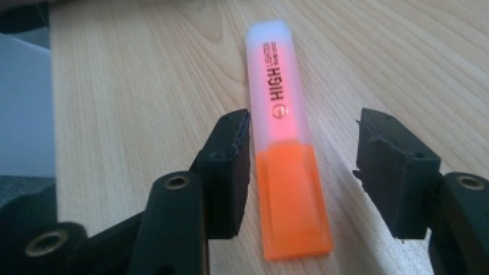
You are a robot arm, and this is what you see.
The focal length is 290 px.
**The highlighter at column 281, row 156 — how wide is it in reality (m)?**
0.023 m.

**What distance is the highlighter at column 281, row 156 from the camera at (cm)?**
11.3 cm.

